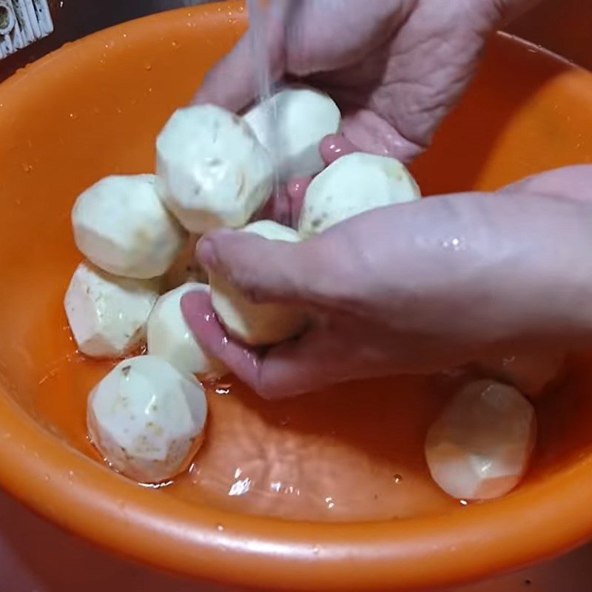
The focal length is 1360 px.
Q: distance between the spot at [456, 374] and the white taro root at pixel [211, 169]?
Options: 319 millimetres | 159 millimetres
159 millimetres
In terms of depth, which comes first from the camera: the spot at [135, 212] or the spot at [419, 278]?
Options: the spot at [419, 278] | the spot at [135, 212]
the spot at [419, 278]
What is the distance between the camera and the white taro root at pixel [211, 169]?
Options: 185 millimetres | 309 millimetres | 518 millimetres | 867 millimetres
518 millimetres
